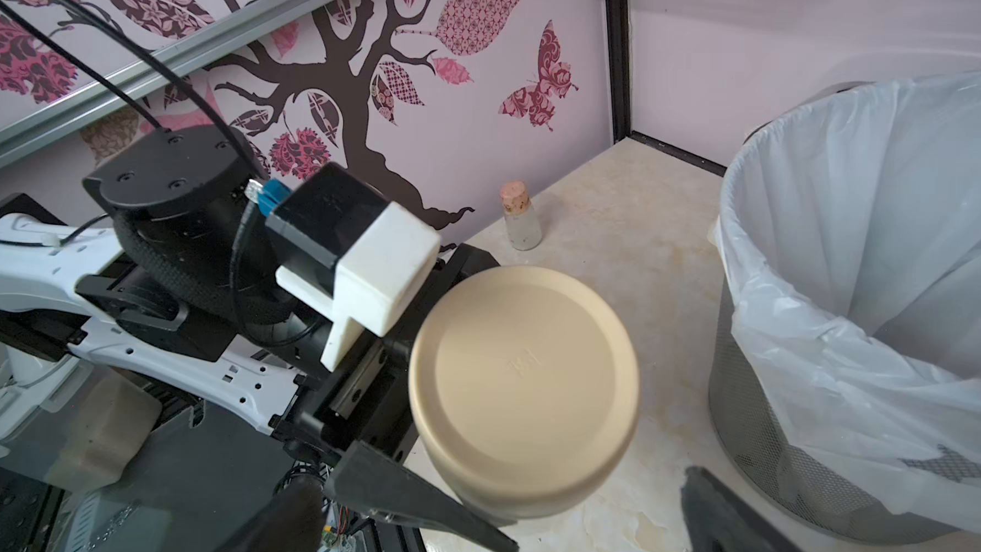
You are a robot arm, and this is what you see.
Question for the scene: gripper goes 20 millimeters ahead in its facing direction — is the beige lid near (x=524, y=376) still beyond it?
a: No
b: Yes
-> b
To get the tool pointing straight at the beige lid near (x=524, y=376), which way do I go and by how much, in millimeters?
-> Right by 7 millimeters, up by 3 millimeters
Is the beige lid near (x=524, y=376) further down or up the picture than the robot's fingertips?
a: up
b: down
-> a
